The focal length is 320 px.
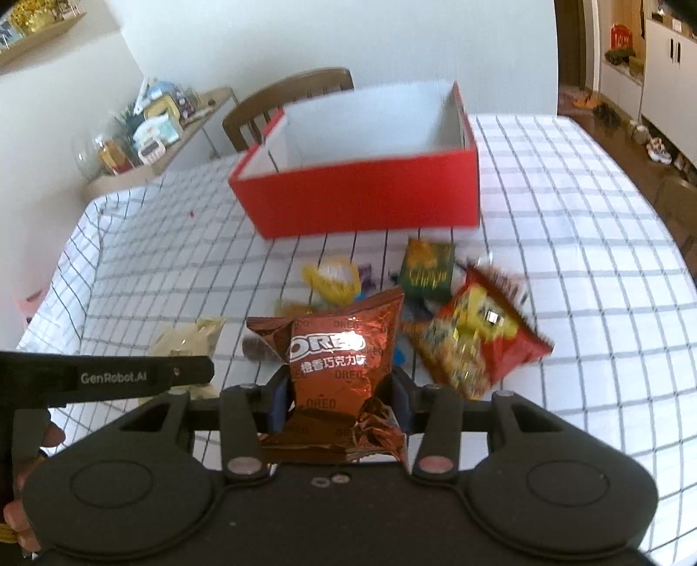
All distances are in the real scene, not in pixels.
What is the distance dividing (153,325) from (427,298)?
1.202 ft

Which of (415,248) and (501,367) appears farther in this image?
(415,248)

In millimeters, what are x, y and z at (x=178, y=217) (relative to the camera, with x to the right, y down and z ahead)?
(-319, -156, 567)

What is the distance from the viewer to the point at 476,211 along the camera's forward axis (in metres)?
0.32

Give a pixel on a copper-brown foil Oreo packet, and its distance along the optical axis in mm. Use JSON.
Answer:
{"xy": [336, 369], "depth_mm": 124}

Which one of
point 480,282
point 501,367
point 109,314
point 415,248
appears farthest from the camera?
point 109,314

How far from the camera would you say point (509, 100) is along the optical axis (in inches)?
38.29

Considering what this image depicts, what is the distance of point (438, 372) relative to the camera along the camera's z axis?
231 mm

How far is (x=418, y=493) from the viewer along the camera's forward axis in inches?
1.95

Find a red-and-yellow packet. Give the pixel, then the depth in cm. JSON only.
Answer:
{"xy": [484, 335], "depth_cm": 21.5}

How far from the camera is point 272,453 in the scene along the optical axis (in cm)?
11.8

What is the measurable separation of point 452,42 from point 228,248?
1.06m

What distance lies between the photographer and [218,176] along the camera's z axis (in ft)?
2.01

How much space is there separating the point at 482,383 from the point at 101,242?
819 millimetres

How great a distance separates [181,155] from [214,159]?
0.575 feet

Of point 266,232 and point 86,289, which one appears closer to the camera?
point 266,232

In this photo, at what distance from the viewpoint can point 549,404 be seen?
0.22 m

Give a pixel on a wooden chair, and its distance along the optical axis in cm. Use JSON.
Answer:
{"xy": [280, 91], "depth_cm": 89.4}

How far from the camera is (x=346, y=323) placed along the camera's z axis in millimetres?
139

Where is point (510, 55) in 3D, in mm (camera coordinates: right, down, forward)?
(618, -879, 816)
